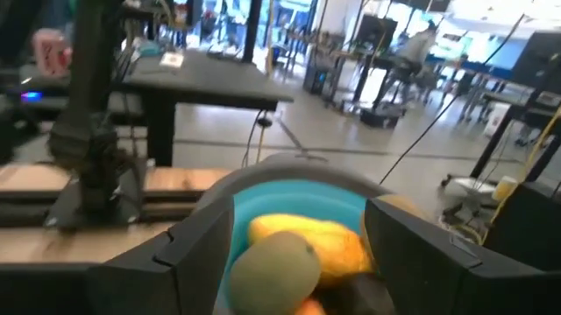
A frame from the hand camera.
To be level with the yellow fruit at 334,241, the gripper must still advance 0.096 m.
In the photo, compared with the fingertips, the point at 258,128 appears higher.
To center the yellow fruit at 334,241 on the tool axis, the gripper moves 0.034 m to the right and 0.087 m down.
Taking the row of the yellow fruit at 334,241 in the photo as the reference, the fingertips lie above it.
